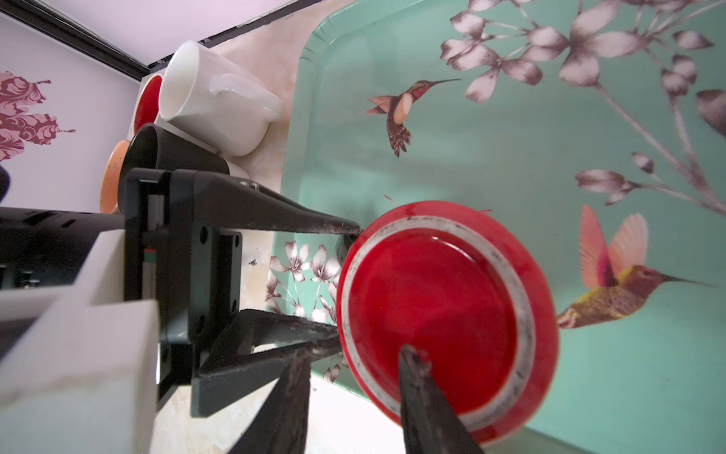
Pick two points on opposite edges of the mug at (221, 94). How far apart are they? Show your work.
Real size ~ 8.4 cm
Edge pixels: (198, 138), (238, 66)
Size in pixels = sqrt((238 - 198)**2 + (138 - 66)**2) = 82 px
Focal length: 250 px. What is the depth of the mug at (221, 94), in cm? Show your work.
Depth = focal length * real size / size in pixels = 250 * 8.4 / 82 = 25.6 cm
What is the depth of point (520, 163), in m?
0.158
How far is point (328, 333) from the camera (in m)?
0.146
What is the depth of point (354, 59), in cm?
24.7
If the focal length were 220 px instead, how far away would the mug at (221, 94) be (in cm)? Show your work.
Depth = focal length * real size / size in pixels = 220 * 8.4 / 82 = 22.5 cm
